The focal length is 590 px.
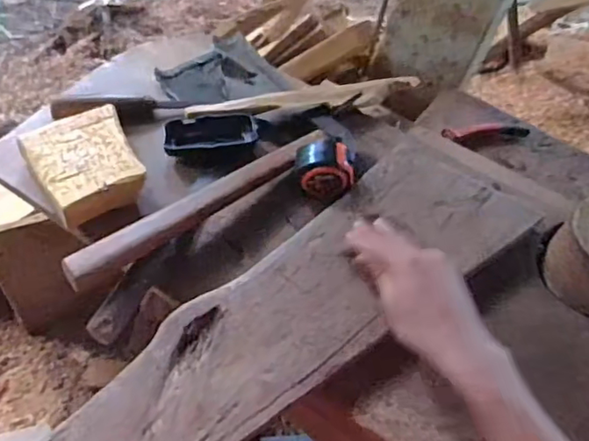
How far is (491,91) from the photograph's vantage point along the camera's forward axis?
2.504 m

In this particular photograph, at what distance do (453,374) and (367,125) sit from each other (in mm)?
369

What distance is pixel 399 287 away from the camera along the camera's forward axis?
0.543 m

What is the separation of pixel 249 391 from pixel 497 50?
2.377 m

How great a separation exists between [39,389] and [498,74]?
7.005ft

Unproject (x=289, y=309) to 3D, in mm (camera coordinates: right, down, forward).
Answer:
(-8, 83, 572)

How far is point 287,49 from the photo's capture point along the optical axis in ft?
3.241

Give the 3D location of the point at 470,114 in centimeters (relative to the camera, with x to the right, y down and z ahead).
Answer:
(26.0, -16.5, 91.2)

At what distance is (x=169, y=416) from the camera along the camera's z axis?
504mm

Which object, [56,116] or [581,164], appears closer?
[56,116]

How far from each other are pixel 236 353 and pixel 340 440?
14.1 cm

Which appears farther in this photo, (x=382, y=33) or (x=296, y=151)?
(x=382, y=33)

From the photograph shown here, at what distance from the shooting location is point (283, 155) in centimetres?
66.3

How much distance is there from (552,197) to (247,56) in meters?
0.435

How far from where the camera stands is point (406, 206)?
2.147ft

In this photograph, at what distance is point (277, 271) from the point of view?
59.3 cm

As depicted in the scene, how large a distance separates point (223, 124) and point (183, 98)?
0.288ft

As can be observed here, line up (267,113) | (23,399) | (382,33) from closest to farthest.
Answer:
1. (267,113)
2. (382,33)
3. (23,399)

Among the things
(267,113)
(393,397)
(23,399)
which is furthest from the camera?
(23,399)

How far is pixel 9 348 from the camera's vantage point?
1373mm

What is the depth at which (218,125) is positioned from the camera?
708mm

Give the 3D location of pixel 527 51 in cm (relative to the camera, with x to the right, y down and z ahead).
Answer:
(100.1, -74.9, 262.7)
